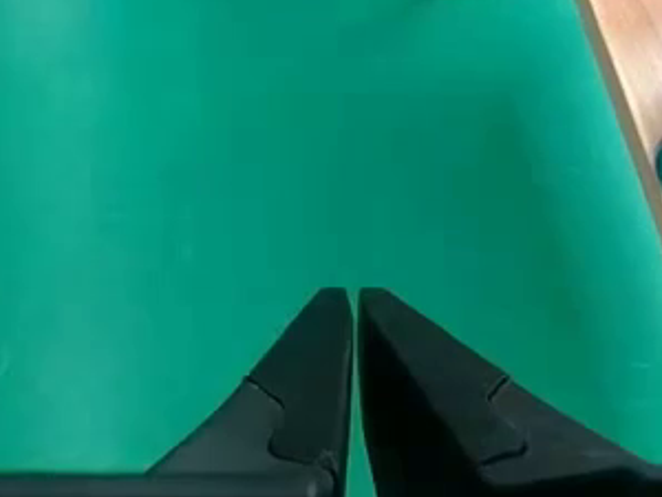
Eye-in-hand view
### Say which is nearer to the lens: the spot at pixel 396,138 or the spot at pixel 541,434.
The spot at pixel 541,434

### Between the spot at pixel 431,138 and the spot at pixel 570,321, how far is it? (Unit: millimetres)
About 155 millimetres

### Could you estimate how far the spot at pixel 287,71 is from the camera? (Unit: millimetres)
About 494 millimetres

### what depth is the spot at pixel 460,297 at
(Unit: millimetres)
About 478 millimetres

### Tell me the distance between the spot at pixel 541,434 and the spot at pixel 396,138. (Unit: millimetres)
About 442 millimetres

